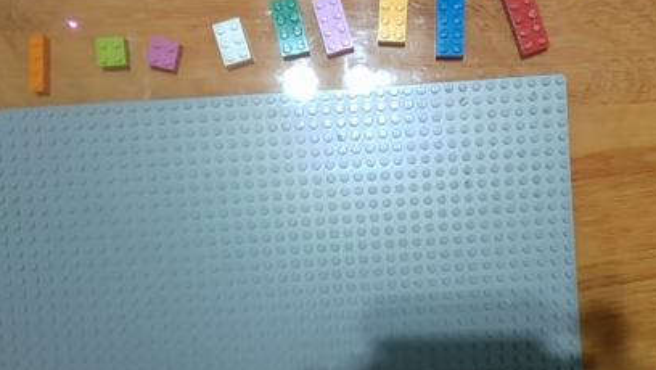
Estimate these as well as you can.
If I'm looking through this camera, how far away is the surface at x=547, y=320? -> 416 millimeters.
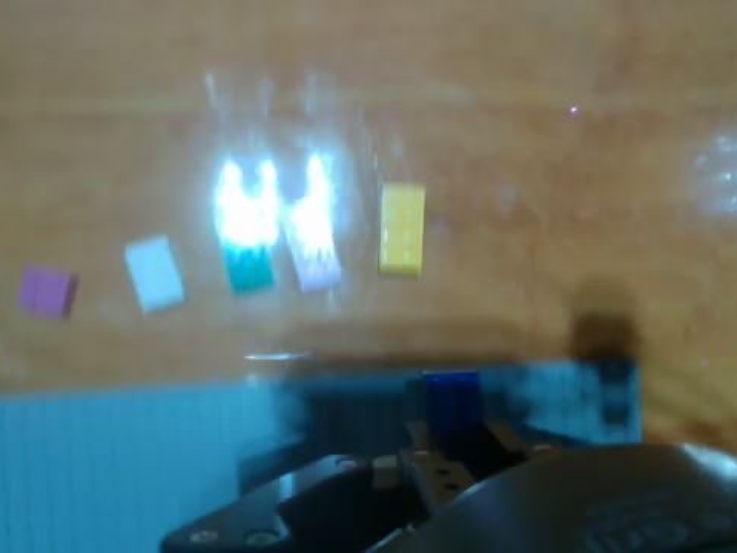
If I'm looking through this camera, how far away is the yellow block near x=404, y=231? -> 264 millimeters.
